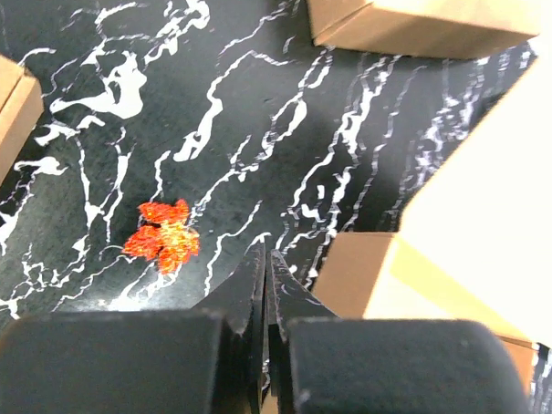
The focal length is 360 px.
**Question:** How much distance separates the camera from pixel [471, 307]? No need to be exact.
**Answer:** 341 millimetres

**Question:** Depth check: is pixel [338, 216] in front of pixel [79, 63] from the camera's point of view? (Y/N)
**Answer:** N

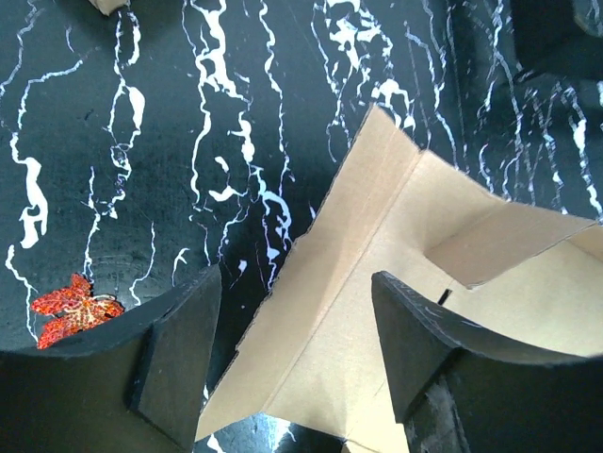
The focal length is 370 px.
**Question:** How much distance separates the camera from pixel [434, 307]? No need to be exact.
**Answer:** 105 millimetres

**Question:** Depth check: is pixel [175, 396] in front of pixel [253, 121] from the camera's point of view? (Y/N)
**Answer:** Y

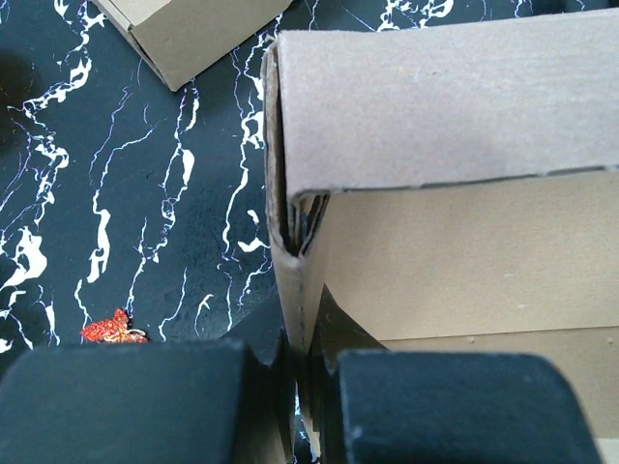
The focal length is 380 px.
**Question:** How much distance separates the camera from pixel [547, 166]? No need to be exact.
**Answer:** 64 millimetres

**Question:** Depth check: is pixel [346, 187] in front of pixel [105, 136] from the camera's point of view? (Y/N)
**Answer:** Y

